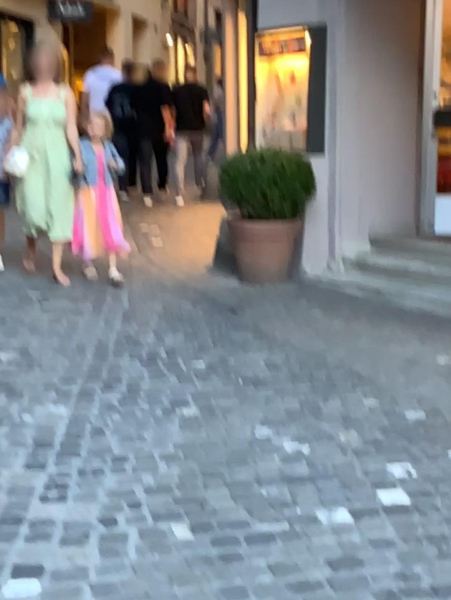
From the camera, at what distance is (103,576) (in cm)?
275

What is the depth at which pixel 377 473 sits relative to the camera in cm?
351

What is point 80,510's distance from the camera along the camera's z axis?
10.5 feet

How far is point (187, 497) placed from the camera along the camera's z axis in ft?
10.9

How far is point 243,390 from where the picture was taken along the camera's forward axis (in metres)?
4.43

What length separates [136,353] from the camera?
4.84 m

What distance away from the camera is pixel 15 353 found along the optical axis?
15.5 feet
